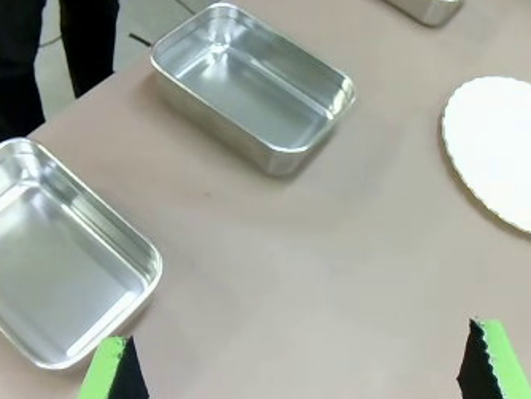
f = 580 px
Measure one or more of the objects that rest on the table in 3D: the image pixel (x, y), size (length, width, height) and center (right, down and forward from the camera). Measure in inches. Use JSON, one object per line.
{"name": "silver metal tray", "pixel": [263, 96], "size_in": [7.3, 5.4, 2.1], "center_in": [-0.7, -4.3, 22.3]}

